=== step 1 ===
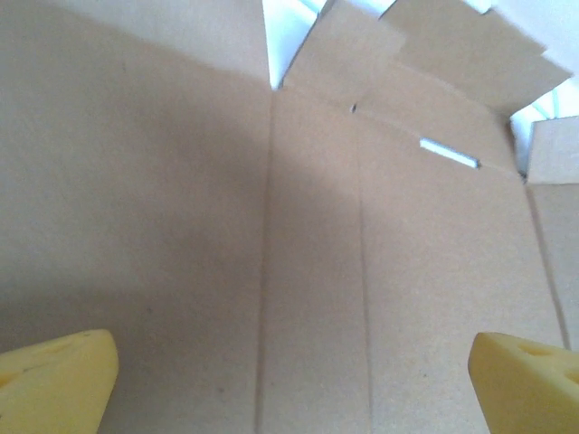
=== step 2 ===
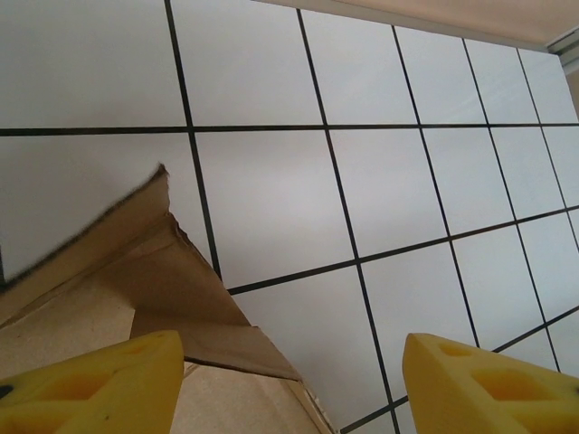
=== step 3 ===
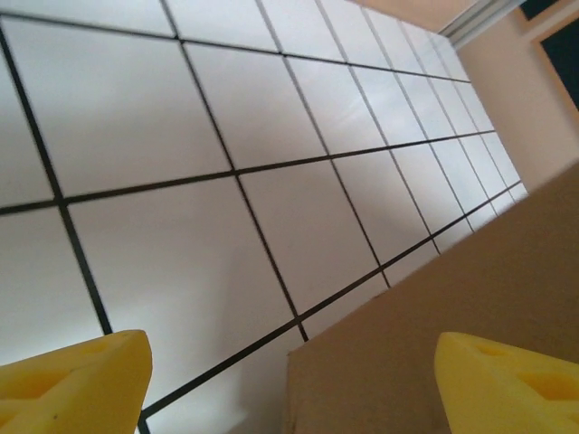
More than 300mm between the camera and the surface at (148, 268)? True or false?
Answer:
false
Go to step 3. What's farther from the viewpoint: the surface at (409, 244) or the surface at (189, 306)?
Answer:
the surface at (409, 244)
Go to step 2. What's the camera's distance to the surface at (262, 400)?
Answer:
198mm
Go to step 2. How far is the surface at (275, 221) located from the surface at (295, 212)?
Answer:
16mm
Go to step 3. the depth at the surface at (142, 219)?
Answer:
181mm
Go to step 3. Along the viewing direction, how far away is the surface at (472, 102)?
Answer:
612mm
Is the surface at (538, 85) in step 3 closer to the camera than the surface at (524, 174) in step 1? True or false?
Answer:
false
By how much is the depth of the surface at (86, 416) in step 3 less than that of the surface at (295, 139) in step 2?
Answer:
182mm
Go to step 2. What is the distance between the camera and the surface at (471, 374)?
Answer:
69mm
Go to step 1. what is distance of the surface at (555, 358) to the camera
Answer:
74mm
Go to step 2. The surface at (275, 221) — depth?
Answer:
229mm
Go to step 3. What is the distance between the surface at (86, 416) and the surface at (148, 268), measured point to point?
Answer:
112mm
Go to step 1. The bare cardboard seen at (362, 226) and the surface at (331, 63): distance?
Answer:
85mm
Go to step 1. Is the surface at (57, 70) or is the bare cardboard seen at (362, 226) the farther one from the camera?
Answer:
the bare cardboard seen at (362, 226)
